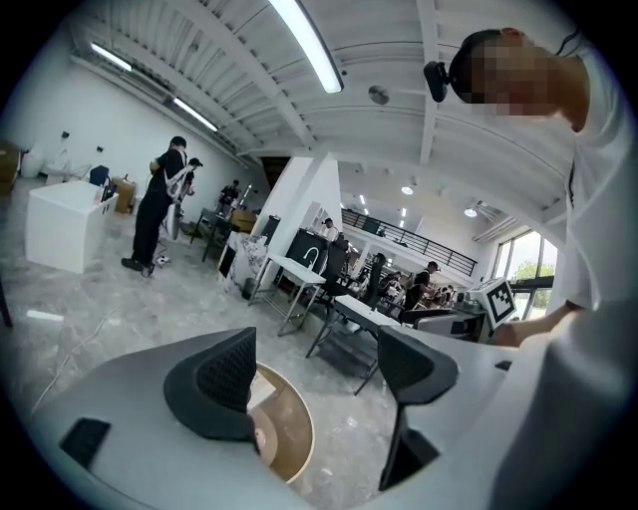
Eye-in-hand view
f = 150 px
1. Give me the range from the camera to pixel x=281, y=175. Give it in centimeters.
289.2
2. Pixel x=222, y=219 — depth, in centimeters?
245.1
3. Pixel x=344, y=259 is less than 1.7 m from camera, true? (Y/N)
N
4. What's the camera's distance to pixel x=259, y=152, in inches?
127.3
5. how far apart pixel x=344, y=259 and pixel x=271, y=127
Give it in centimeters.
302.6
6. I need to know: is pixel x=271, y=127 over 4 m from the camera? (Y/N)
N
